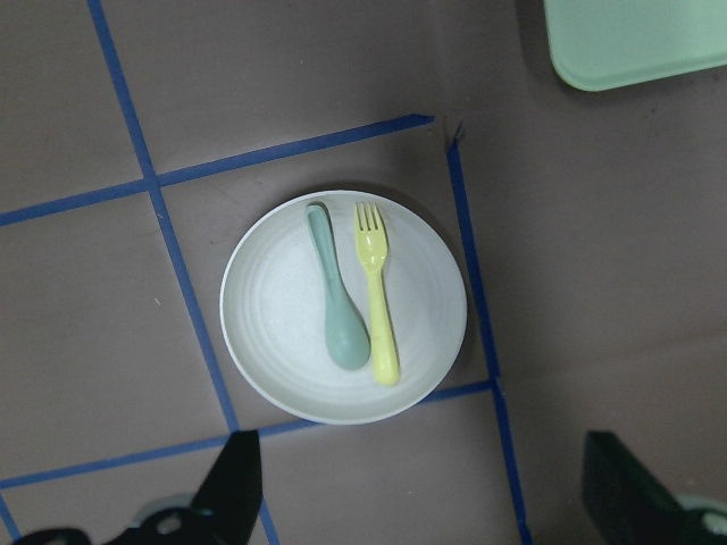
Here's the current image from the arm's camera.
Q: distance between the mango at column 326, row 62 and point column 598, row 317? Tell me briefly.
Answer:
I can't see the mango here.
depth of point column 274, row 284
Tell me briefly.
Answer:
Somewhere near 45.7 centimetres.
Point to a plate.
Answer:
column 278, row 329
